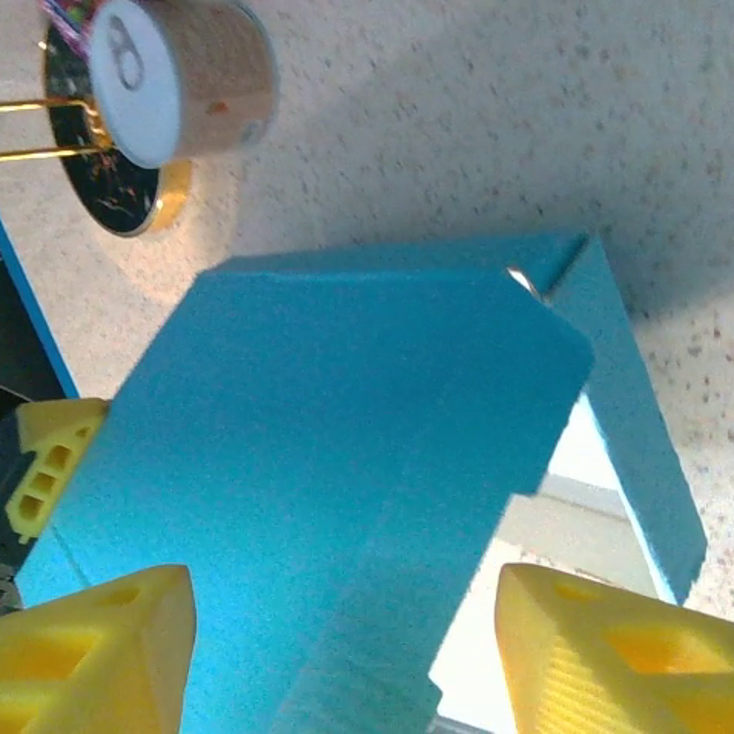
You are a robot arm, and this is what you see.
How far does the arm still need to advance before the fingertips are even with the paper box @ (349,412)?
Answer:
0.058 m
